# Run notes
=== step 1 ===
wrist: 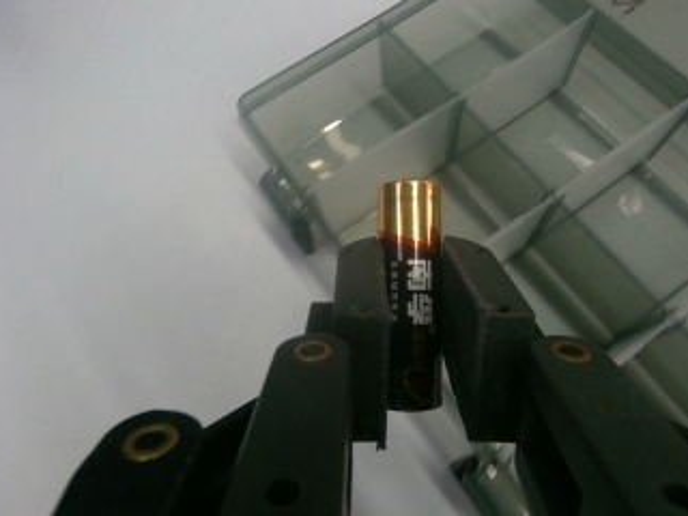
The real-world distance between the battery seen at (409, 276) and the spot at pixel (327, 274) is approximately 9.7 centimeters.
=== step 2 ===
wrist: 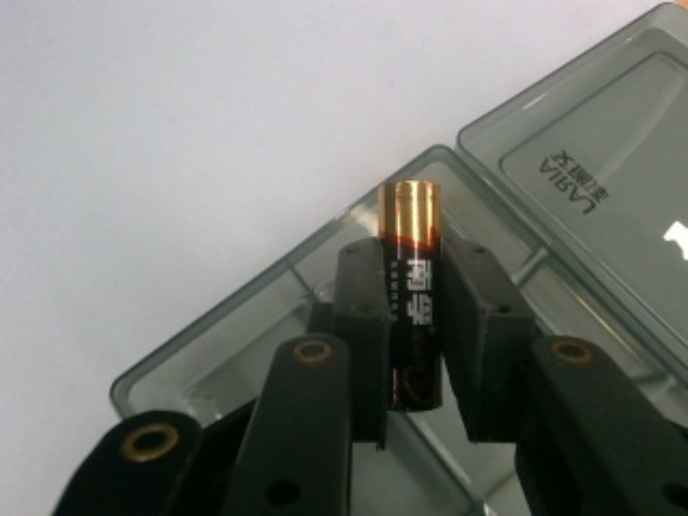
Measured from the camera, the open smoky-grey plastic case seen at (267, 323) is 17.9 centimeters away.
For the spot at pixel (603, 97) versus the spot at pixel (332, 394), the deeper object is the spot at pixel (603, 97).
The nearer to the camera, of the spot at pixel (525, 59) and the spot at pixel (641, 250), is the spot at pixel (641, 250).
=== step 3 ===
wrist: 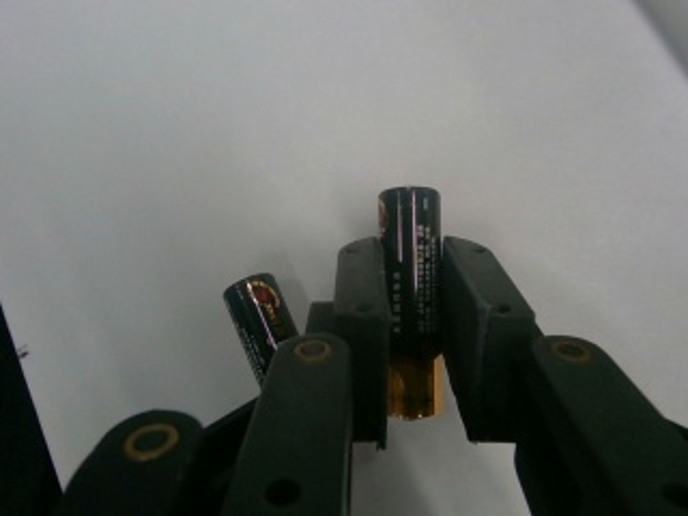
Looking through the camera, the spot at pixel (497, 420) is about 7.6 centimeters away.
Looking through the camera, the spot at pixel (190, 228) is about 13.7 centimeters away.
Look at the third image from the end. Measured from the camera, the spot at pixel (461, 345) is 8.0 centimeters away.
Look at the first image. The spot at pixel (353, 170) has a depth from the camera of 15.9 centimeters.
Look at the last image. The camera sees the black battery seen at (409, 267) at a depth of 9.7 centimeters.
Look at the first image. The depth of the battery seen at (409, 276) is 9.3 centimeters.
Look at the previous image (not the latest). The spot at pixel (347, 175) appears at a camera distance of 20.1 centimeters.
